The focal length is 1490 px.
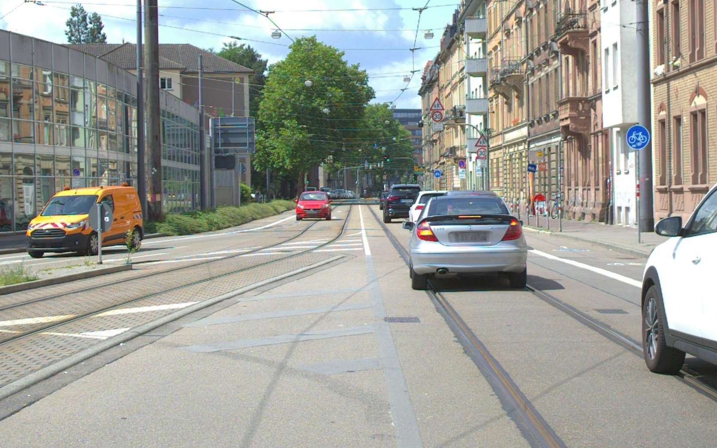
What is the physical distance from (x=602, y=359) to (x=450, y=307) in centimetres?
585

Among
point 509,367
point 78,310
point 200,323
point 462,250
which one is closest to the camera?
point 509,367

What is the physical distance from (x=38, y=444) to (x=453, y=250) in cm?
1273

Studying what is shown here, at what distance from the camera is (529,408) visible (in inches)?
400

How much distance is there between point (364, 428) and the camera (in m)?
9.39

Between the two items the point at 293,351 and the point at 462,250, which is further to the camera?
the point at 462,250

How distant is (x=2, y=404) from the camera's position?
10245mm

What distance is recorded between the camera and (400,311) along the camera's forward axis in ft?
59.2

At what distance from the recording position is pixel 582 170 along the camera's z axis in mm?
65585

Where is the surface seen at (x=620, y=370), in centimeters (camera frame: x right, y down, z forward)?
(212, 118, 1215)

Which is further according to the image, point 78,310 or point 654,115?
point 654,115

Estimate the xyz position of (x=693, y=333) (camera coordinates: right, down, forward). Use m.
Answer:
(2.45, 0.80, 10.97)

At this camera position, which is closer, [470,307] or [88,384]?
[88,384]

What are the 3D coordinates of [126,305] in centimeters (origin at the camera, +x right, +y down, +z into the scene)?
(-300, 105, 1933)

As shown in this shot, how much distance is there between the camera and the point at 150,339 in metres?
14.9

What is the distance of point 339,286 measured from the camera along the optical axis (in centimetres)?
2220

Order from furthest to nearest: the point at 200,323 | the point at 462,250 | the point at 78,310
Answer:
the point at 462,250
the point at 78,310
the point at 200,323

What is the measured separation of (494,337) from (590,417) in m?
5.17

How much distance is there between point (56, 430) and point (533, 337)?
6611mm

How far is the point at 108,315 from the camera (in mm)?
17721

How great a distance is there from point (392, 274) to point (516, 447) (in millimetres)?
16778

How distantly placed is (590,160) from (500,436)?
55.2 m

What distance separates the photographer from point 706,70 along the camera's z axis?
4062 centimetres
